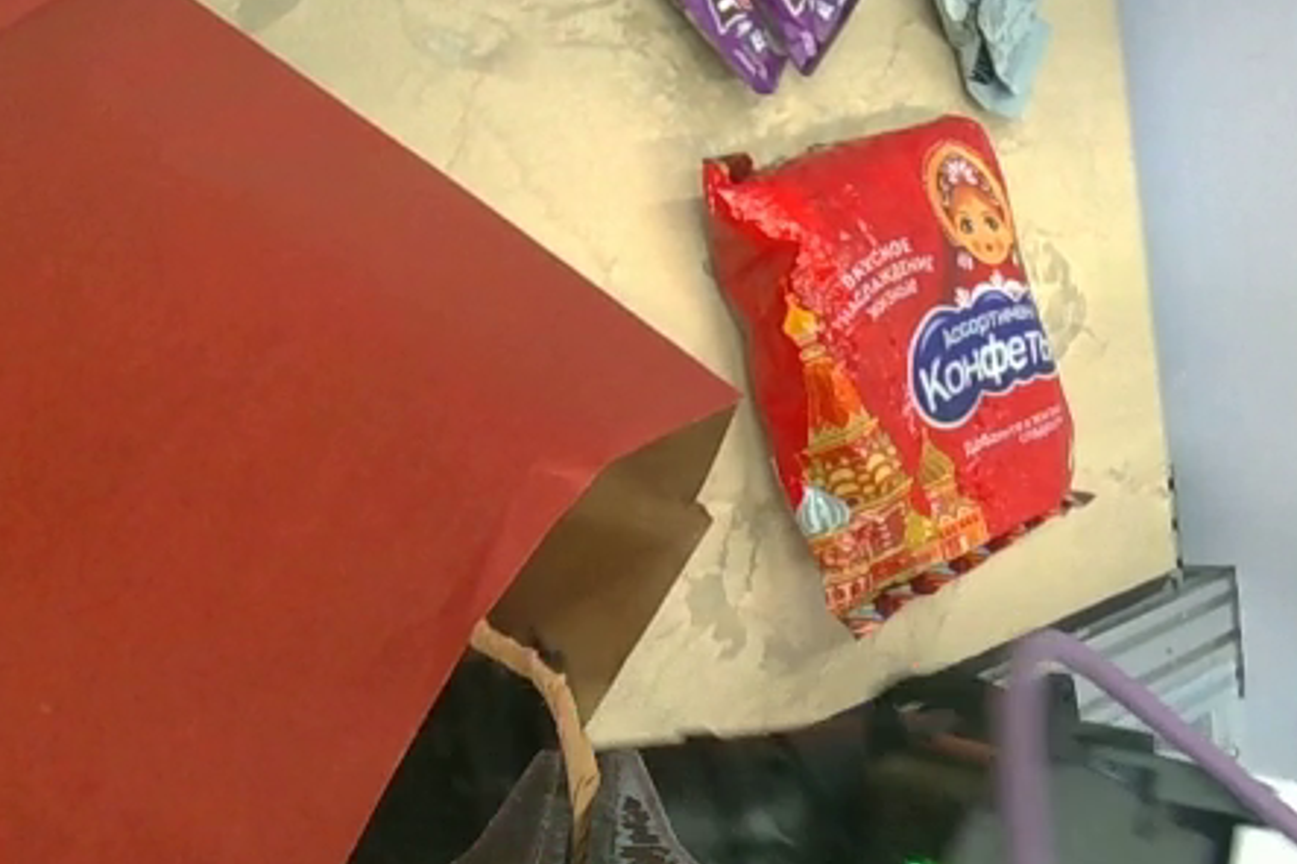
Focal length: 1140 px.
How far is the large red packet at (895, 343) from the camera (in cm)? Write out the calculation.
Actual span ≈ 22.2 cm
Edges: (836, 148), (964, 568)
Span in the image = √((964 − 836)² + (568 − 148)²) = 439 px
Depth = focal length × actual span / span in the image = 1140 × 22.2 / 439 = 57.6 cm
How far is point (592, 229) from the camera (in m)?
0.54
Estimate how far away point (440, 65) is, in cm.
49.0
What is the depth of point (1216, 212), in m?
0.77
